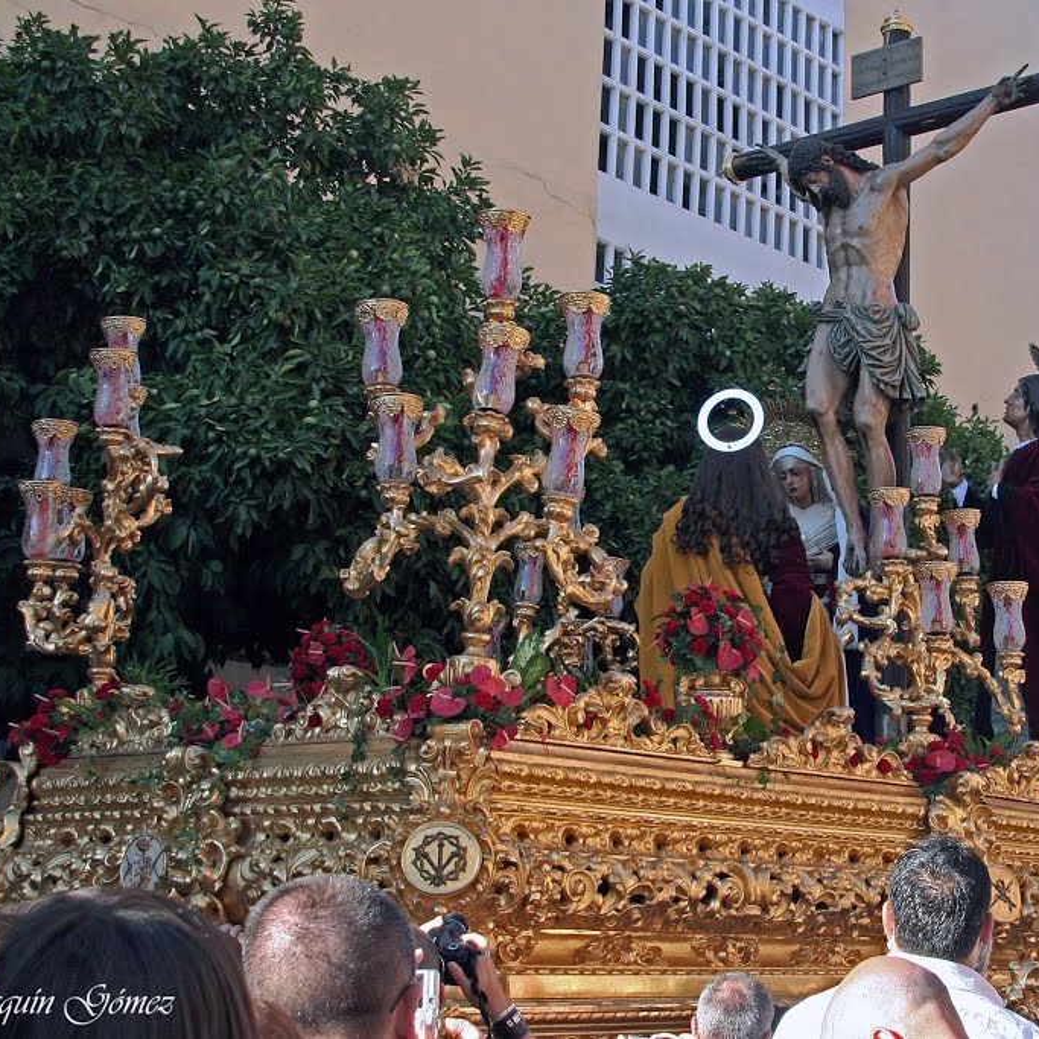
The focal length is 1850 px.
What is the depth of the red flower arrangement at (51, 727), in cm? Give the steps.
Edges: (87, 699), (41, 765)
True size ≈ 25.5 cm
Size in pixels = √((87 - 41)² + (765 - 699)²) = 80 px
Distance from the camera = focal length × true size / size in pixels = 1850 × 25.5 / 80 = 589.7 cm
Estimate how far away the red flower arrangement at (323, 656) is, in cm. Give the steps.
Edges: (287, 679), (363, 641)
True size ≈ 25.7 cm
Size in pixels = √((363 - 287)² + (679 - 641)²) = 85 px
Distance from the camera = focal length × true size / size in pixels = 1850 × 25.7 / 85 = 559.4 cm
